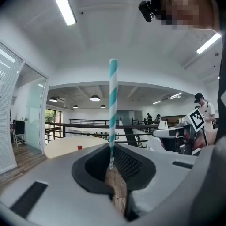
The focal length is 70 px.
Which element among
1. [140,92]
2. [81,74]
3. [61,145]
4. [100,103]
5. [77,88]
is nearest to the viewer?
[61,145]

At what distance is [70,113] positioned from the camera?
6.80 metres

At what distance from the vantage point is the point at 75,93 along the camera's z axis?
517.7 cm

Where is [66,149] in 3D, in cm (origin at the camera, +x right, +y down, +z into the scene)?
(-61.7, 48.9, 71.2)

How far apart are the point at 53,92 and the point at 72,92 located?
5.274 ft

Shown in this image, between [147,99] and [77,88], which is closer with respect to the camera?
[77,88]

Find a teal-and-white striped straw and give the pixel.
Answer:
[113,106]

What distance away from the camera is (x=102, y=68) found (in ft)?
5.35

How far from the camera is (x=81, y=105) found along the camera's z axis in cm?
693.2

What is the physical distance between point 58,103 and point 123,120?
6.59 m

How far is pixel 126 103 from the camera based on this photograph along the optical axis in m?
7.36

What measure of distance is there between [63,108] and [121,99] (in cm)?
584.9

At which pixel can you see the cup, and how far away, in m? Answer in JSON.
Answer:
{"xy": [79, 147], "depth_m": 0.729}

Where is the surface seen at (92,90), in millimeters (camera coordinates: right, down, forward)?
(-1737, -1852, 5203)

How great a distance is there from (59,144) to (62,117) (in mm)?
6454

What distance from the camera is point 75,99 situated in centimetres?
614.4

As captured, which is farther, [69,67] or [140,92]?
[140,92]

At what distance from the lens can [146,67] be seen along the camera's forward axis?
1671mm

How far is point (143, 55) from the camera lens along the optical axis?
168.0 cm
